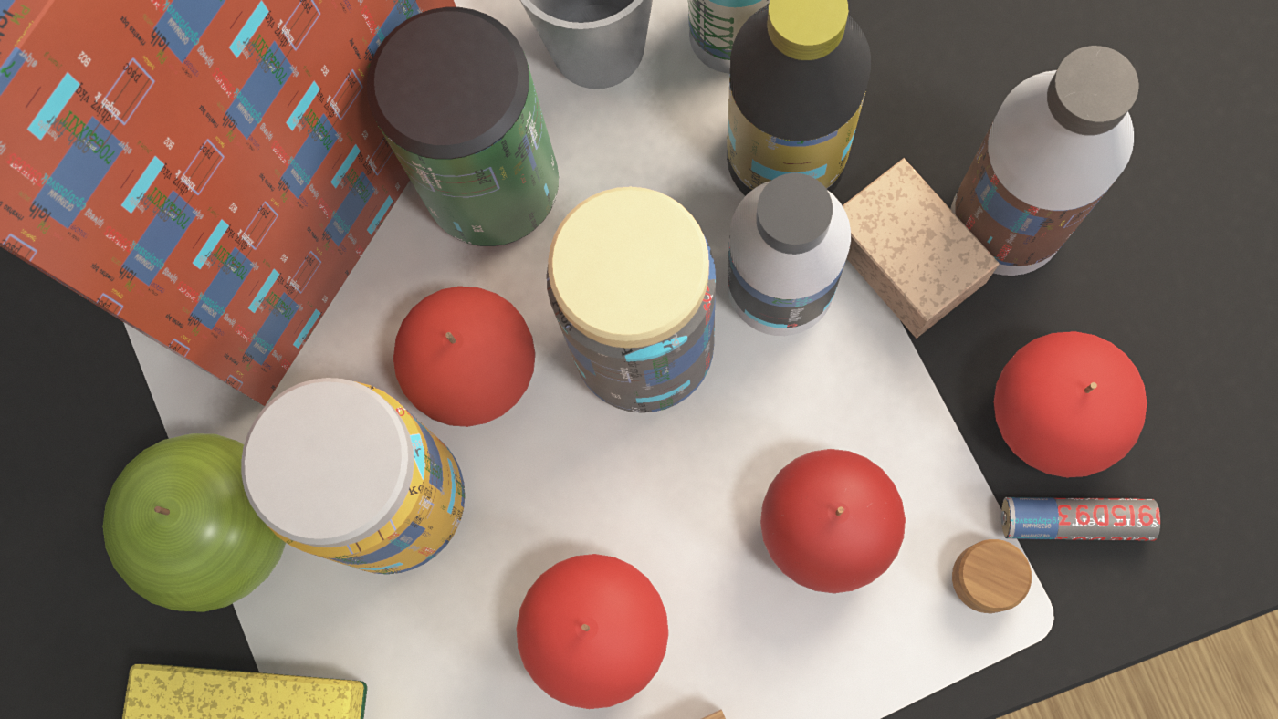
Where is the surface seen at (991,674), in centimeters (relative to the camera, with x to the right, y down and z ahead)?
(15.5, 13.9, 60.5)

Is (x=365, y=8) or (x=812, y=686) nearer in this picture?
(x=365, y=8)

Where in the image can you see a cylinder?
[991,576]

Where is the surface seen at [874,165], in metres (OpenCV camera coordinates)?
(0.113, -0.093, 0.662)

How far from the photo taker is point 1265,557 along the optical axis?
611 millimetres

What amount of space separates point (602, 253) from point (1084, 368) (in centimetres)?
21.4

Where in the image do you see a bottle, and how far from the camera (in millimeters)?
(786, 254), 557 millimeters

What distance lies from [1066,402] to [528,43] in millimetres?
313

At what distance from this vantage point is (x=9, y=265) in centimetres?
67.2

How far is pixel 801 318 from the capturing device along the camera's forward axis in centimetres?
61.8

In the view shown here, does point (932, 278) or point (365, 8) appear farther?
point (932, 278)

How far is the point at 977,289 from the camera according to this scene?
64.3 cm

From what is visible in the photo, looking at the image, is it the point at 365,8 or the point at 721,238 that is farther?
the point at 721,238

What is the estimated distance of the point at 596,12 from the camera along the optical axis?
0.682 metres

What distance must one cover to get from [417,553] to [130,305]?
16.9cm

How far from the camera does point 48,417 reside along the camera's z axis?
2.143 feet

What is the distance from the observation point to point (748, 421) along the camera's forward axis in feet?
2.087

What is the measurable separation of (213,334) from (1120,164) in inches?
14.54

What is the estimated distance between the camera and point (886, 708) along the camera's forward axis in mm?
604
